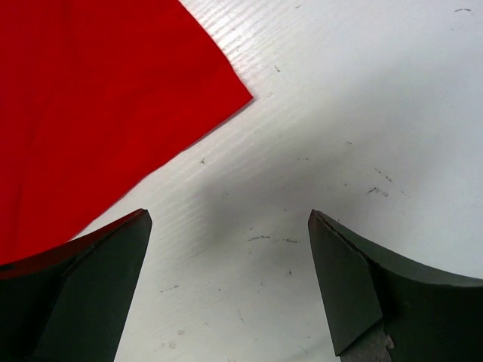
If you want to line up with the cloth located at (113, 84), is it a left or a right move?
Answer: Left
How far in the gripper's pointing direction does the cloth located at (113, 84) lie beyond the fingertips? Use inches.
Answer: 3.3 in
